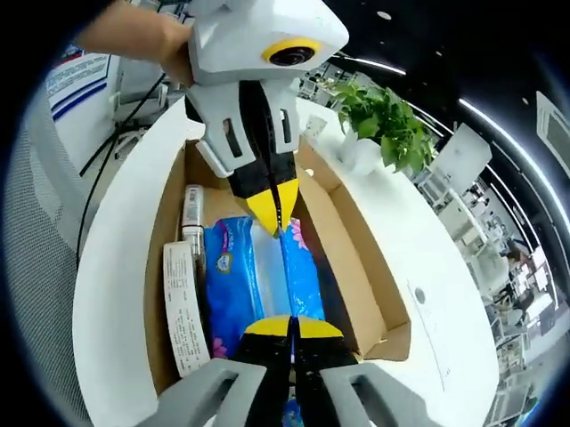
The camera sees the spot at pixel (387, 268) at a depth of 26.8 cm.
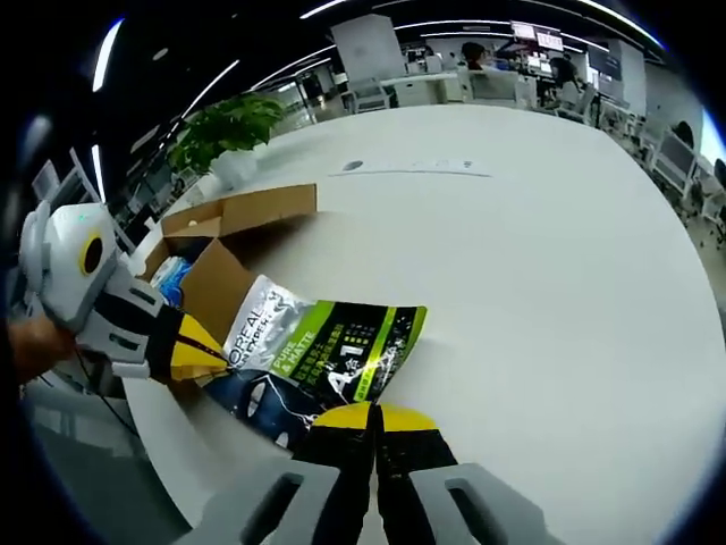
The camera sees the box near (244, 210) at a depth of 21.0 cm.
